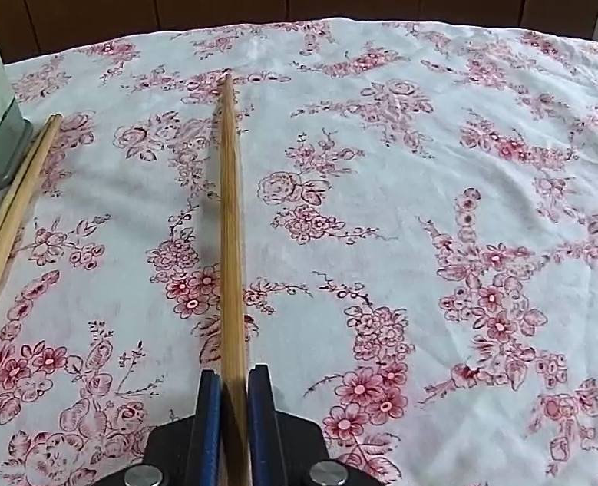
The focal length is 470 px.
Query: Check whether the distance from the camera to the spot at pixel [545, 316] is below 20 cm.
(A) No
(B) Yes
Result: (B) Yes
Query: the spot at pixel [89, 0] vs the spot at pixel [26, 125], which is further away
(A) the spot at pixel [26, 125]
(B) the spot at pixel [89, 0]
Result: (B) the spot at pixel [89, 0]
Query: How far is the spot at pixel [276, 470] from me, looking through this camera?
(A) 7.4 cm
(B) 3.8 cm
Result: (A) 7.4 cm
Query: From the camera's point of view, is the spot at pixel [589, 358] more than 29 cm away?
(A) Yes
(B) No
Result: (B) No
